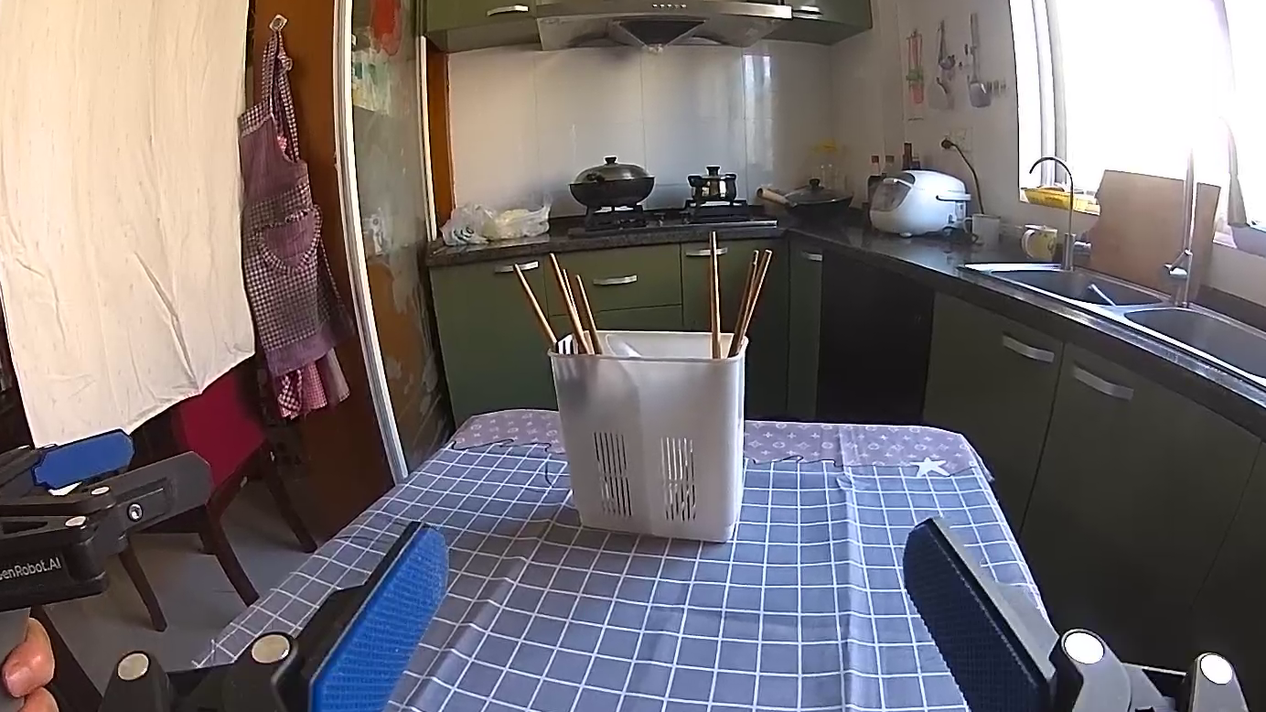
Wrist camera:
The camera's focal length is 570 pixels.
Given the basket near (650, 426) and the steel range hood near (655, 5), return the one farther from the camera.
Answer:
I think the steel range hood.
Across, is the basket near (650, 426) bigger than 60 millimeters? Yes or no?
Answer:
yes
